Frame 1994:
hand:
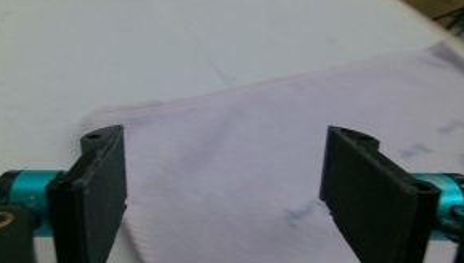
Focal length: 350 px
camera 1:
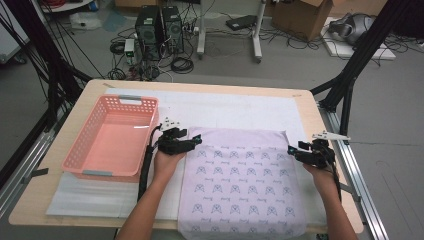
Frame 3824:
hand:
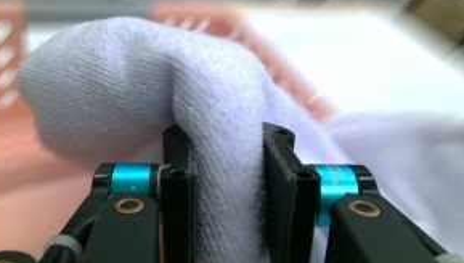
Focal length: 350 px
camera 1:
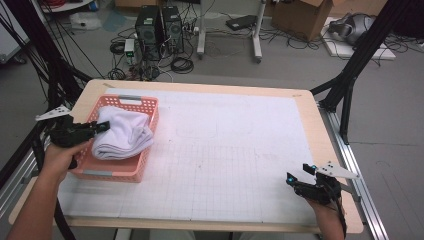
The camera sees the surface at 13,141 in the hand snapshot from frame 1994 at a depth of 13 centimetres.
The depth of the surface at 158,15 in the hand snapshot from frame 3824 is 24 centimetres.
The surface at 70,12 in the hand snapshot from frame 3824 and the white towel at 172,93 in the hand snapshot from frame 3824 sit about 31 centimetres from each other.
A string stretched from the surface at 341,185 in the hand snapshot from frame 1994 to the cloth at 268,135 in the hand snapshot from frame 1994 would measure 10 centimetres.
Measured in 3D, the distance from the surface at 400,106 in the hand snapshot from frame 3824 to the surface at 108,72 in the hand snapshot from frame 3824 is 43 centimetres.
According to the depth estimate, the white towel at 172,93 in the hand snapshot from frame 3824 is 9 centimetres from the camera.
